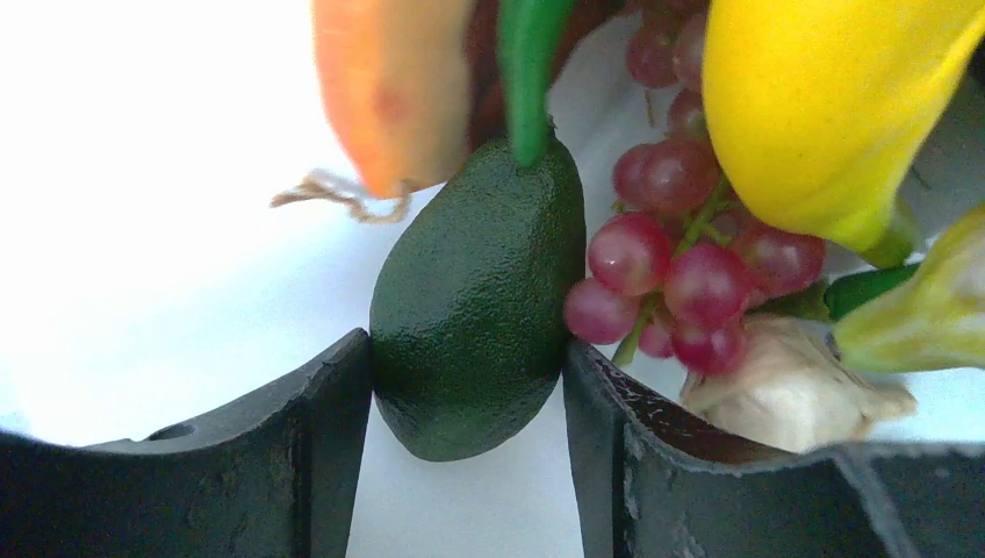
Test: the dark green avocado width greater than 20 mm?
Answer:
Yes
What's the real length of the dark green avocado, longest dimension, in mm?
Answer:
Approximately 88 mm
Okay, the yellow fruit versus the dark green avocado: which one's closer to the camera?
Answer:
The yellow fruit
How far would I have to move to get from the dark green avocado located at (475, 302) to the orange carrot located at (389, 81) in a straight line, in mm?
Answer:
Approximately 55 mm
